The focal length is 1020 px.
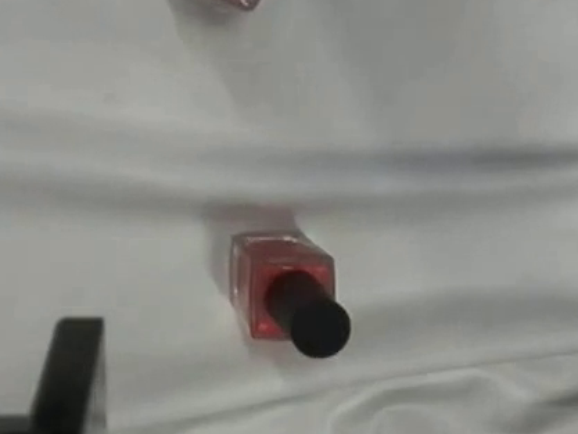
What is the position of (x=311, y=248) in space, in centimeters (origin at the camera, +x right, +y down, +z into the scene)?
(0.7, 1.0, 33.3)

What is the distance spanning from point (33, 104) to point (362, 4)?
0.385 feet

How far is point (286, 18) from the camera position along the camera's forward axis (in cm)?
34.8

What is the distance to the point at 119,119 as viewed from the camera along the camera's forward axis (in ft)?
1.12

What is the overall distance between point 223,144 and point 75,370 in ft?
0.72

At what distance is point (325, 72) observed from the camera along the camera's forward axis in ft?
1.16

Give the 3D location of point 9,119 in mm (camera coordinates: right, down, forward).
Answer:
(-94, -33, 333)

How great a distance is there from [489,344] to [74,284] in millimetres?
151

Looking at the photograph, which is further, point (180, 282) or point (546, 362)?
point (546, 362)

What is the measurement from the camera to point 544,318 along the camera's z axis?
38.1 centimetres

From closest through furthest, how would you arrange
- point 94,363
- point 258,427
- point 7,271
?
point 94,363 → point 7,271 → point 258,427

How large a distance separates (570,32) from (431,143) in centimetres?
6.3

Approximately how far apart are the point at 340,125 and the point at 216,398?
106mm

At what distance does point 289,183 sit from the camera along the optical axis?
0.36m

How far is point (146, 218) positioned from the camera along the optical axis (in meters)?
0.35

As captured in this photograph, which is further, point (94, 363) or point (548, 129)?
point (548, 129)

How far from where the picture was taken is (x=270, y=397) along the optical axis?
0.36 meters

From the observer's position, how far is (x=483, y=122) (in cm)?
36.9

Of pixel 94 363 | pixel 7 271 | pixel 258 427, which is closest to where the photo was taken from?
pixel 94 363

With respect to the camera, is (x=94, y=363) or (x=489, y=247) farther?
(x=489, y=247)

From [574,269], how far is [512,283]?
0.02 m

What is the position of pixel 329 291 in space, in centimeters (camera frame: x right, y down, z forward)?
(1.2, 2.3, 32.1)

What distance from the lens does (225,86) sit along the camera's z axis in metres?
0.35
